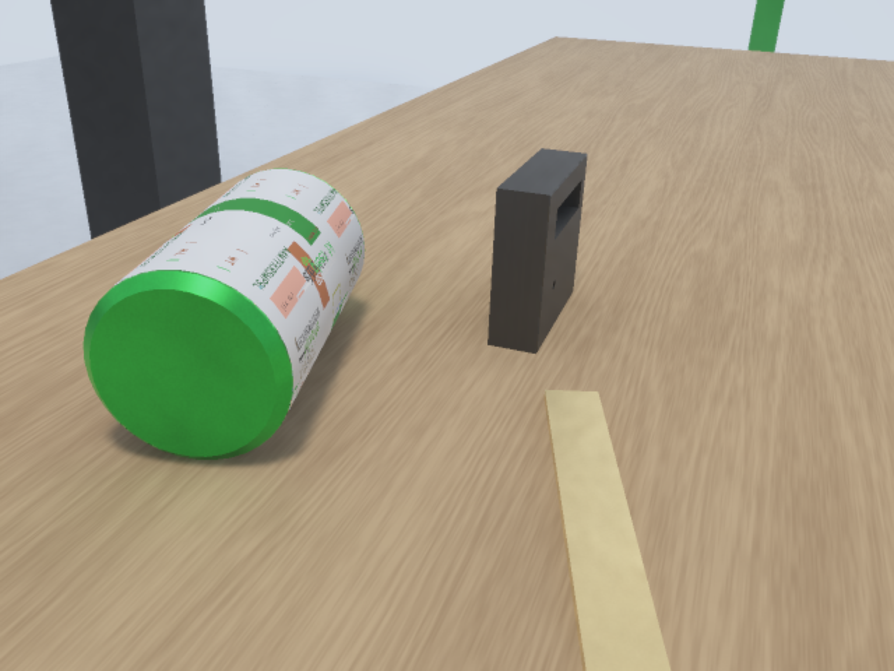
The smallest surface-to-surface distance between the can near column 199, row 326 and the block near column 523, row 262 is 0.055 m.
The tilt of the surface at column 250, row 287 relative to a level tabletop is 36°.
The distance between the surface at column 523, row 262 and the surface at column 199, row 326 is 0.136 m.
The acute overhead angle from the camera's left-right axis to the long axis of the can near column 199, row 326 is 84°.
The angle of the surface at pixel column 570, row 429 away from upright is 90°.
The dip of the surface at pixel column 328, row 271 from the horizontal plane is 70°.
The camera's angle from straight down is 64°.
